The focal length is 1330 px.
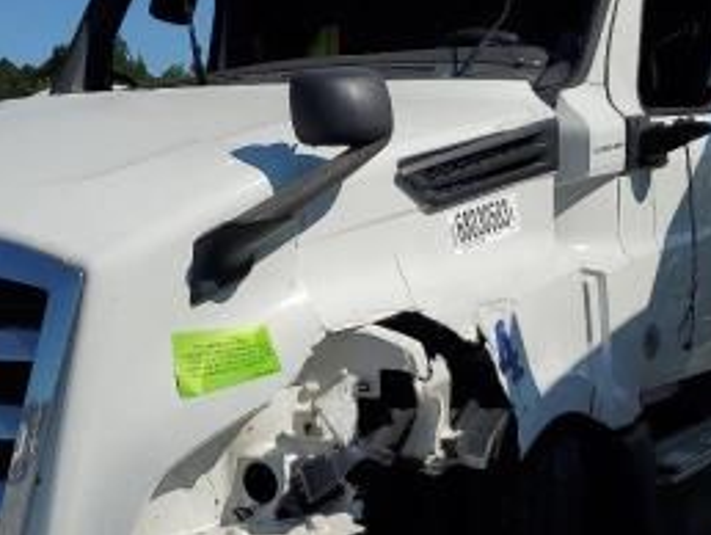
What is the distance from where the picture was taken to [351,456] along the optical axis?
293 cm

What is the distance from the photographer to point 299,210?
297 cm

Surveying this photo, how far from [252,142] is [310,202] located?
0.38 meters

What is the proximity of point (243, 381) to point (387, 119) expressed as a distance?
71 centimetres

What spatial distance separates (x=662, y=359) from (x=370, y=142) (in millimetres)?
1809

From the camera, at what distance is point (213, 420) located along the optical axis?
2794mm

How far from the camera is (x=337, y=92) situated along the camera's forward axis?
3.03 m

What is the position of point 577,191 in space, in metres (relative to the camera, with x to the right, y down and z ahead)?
(0.65, -0.22, 3.96)

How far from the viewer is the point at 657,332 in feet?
14.5

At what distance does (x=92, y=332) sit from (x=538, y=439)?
1.38 meters

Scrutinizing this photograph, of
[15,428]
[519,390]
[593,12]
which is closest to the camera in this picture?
[15,428]

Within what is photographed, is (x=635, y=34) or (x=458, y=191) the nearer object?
(x=458, y=191)

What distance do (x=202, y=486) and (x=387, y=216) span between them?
855 millimetres

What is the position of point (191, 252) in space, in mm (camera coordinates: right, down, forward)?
(-356, -33, 2856)

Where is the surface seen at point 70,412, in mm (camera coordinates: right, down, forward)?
(-575, 292, 2642)

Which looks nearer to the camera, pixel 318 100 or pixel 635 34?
pixel 318 100

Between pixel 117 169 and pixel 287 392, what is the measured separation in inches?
26.5

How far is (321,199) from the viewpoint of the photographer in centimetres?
313

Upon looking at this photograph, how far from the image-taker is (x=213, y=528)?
2.84 metres

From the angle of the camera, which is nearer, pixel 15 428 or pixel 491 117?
pixel 15 428

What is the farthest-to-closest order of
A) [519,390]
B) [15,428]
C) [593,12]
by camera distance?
[593,12], [519,390], [15,428]

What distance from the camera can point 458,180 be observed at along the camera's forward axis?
11.5 ft

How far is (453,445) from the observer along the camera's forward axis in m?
3.17
